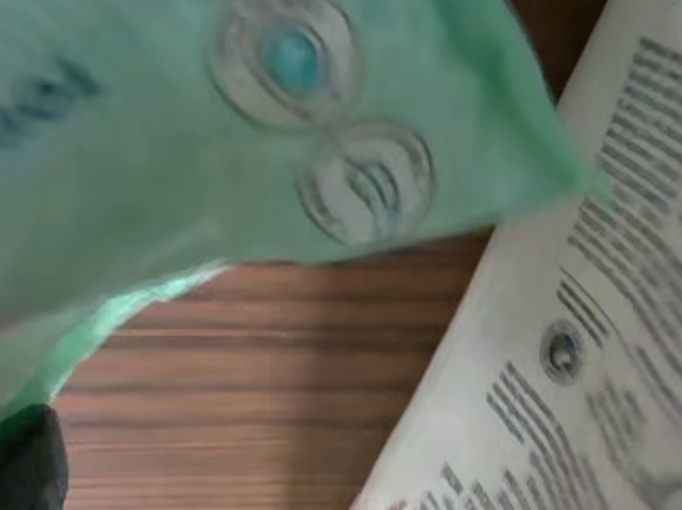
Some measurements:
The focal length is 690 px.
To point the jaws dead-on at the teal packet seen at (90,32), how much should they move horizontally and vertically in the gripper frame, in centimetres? 3.2 cm left, 5.4 cm up
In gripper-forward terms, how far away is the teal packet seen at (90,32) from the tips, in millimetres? 11 mm
